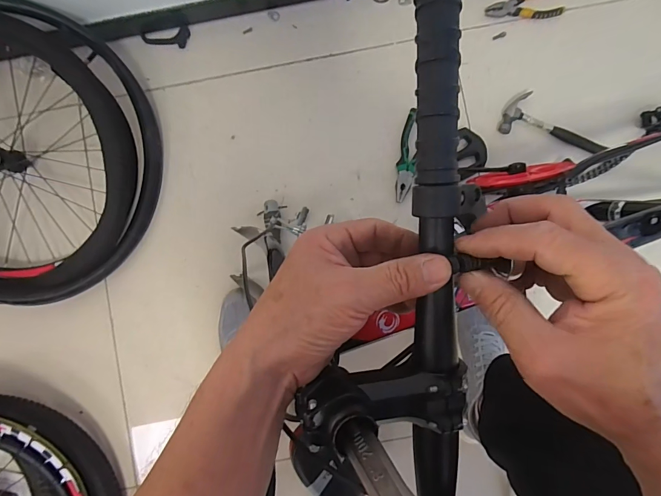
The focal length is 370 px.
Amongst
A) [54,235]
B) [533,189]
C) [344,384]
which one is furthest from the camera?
[54,235]

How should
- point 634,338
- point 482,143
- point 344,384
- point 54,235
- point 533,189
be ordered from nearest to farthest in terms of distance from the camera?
point 634,338 < point 344,384 < point 533,189 < point 482,143 < point 54,235

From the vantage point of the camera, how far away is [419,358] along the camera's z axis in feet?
0.83

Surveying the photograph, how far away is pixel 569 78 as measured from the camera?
758 mm

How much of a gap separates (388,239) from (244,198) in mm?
577

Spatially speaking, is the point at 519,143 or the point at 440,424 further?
the point at 519,143

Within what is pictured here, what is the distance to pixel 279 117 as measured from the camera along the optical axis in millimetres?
783

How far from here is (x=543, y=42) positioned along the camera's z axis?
75.9 cm

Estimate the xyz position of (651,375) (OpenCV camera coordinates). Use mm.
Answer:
(150, 60, 175)

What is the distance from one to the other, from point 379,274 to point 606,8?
0.89 metres

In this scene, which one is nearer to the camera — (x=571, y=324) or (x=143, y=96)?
(x=571, y=324)

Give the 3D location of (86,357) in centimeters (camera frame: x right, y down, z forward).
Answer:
(-53.3, 24.0, 81.7)

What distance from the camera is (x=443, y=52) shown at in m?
0.22

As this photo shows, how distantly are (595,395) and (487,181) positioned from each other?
503mm

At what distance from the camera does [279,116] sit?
783mm

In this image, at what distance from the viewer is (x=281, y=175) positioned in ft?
2.58

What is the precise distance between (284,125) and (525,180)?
0.47 m

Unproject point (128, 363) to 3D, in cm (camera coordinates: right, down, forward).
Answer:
(-44.1, 25.3, 81.7)

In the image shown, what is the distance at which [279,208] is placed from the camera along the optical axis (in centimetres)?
76.4

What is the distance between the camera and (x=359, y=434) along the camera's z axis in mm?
225

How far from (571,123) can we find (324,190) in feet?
1.71

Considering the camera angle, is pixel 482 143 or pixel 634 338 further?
pixel 482 143

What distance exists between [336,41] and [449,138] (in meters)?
0.67
